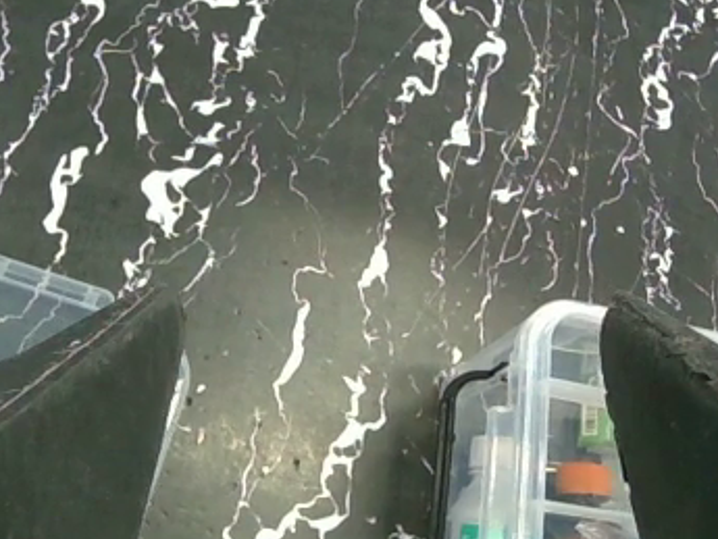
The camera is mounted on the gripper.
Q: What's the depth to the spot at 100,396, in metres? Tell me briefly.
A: The camera sees the spot at 100,396 at a depth of 0.115 m.
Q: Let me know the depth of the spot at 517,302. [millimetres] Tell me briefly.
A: The distance between the lens and the spot at 517,302 is 489 mm.
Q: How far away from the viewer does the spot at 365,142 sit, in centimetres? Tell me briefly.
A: The spot at 365,142 has a depth from the camera of 49.8 cm.
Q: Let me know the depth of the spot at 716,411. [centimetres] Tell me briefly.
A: The spot at 716,411 lies at roughly 9.4 cm from the camera.
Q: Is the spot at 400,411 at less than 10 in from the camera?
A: no
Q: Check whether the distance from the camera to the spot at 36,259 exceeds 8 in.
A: yes
